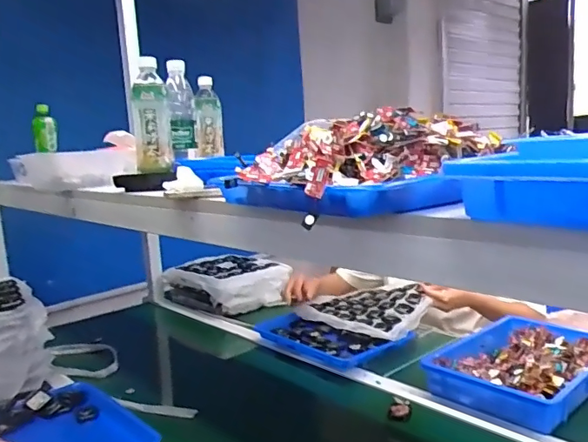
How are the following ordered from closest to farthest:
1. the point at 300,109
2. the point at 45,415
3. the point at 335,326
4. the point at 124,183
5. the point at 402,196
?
the point at 402,196, the point at 124,183, the point at 45,415, the point at 335,326, the point at 300,109

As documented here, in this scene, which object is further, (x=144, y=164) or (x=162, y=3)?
(x=162, y=3)

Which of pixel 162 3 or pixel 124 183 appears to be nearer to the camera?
pixel 124 183

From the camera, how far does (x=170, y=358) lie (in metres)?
1.587

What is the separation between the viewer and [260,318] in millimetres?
1454

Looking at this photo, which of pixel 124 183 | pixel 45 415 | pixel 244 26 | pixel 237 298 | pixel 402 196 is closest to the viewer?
pixel 402 196

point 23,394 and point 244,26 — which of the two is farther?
point 244,26

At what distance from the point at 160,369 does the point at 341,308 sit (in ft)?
2.081

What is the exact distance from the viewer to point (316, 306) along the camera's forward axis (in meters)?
1.305

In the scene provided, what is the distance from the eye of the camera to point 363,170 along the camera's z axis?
426 millimetres

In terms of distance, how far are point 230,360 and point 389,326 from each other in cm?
52.7

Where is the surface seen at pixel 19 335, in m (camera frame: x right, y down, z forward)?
(-0.535, 0.223, 1.013)

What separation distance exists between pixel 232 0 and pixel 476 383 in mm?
1436

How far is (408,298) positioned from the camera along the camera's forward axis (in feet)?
4.137

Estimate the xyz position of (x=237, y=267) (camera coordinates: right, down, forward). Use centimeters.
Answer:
(-16.8, 13.7, 153.1)

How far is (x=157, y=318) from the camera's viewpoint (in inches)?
62.34

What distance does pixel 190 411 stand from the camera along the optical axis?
0.936 metres

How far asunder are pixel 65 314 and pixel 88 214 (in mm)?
1069

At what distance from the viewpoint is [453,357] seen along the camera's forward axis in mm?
993

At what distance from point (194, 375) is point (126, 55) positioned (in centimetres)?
92.8

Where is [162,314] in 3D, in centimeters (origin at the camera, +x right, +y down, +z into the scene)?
(-40.1, 28.5, 158.2)

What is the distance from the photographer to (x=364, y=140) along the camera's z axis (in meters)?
0.464

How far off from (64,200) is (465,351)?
824 mm
